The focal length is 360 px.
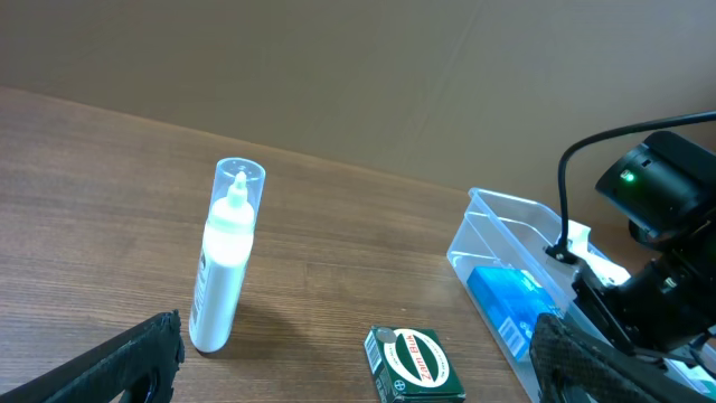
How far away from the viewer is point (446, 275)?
448mm

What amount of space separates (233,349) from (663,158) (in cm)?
35.5

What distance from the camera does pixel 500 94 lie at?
61.5 centimetres

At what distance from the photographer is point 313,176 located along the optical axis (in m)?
0.564

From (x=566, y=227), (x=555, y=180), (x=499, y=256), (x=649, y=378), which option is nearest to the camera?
(x=649, y=378)

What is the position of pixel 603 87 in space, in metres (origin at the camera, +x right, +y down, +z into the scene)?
(0.434, -0.203, 0.638)

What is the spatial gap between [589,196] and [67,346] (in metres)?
0.883

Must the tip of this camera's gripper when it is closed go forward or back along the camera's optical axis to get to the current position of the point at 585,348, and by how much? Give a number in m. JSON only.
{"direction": "back", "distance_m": 0.022}

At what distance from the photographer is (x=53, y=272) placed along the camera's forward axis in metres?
0.278

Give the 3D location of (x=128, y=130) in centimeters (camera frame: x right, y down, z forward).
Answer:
(-31.8, -9.9, 49.6)

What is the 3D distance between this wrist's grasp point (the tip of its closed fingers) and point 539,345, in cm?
4.7

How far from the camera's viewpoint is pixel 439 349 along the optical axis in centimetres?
30.3

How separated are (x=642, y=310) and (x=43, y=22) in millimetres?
733

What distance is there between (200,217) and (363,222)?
0.665 feet

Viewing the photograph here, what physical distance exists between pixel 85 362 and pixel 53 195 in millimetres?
376

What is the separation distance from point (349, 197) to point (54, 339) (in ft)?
1.210

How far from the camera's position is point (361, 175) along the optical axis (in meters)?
0.622

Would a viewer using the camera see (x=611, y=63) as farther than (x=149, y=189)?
Yes

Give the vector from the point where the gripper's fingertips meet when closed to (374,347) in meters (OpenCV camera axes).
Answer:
(0.013, 0.085, 0.200)

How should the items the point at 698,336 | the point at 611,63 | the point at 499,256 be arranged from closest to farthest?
1. the point at 698,336
2. the point at 499,256
3. the point at 611,63

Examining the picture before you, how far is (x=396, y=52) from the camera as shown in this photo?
0.550m

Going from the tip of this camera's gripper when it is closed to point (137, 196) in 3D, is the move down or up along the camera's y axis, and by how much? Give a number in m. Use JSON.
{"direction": "up", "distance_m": 0.040}

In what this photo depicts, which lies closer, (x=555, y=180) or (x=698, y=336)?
(x=698, y=336)

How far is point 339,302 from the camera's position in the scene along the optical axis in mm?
349

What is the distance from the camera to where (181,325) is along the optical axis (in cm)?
27.6

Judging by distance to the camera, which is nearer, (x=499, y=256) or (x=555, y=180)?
(x=499, y=256)

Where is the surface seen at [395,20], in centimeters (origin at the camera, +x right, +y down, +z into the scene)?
(5.3, -26.4, 52.5)
